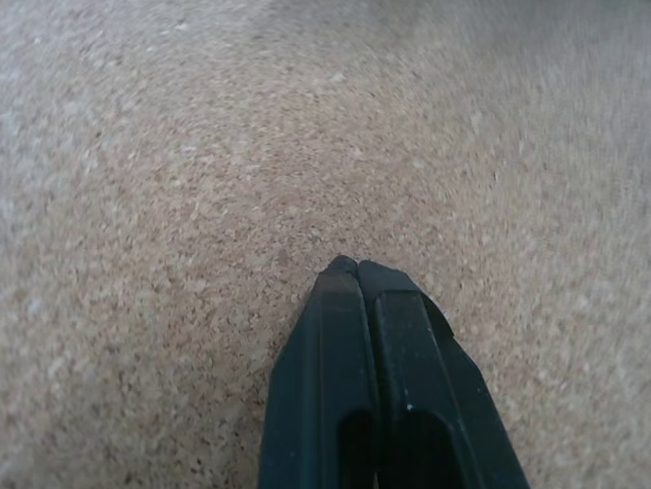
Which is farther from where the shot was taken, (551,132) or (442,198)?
(551,132)

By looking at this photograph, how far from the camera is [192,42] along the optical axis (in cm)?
15.6

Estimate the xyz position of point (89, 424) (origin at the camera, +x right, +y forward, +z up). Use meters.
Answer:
(-0.048, 0.086, -0.037)

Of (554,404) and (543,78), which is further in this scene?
(543,78)

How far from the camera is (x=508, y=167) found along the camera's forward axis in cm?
13.7

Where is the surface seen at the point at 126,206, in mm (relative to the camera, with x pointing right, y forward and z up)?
(-53, 115, 10)

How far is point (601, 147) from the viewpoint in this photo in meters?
0.147

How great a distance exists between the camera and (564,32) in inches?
7.32

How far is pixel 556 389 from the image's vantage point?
10.0 cm

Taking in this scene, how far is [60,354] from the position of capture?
0.305 feet

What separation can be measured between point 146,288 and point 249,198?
1.43 inches

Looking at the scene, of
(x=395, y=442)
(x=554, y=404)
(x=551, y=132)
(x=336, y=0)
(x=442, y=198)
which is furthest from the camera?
(x=336, y=0)

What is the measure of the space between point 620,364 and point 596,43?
0.146m

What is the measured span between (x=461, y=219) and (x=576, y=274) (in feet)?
0.112

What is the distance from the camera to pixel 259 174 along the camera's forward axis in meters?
0.125

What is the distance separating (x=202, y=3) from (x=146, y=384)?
0.490 ft

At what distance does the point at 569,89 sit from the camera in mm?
164

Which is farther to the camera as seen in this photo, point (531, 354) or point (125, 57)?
point (125, 57)

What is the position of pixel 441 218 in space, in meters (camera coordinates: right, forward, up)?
(0.033, 0.124, 0.008)

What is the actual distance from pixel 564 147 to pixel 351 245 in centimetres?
8.6

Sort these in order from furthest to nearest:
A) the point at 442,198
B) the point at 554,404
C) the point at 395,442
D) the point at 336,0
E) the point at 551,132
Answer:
the point at 336,0 > the point at 551,132 > the point at 442,198 > the point at 554,404 > the point at 395,442

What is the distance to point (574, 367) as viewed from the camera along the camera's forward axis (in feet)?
0.340

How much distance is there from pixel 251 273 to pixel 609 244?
102 mm
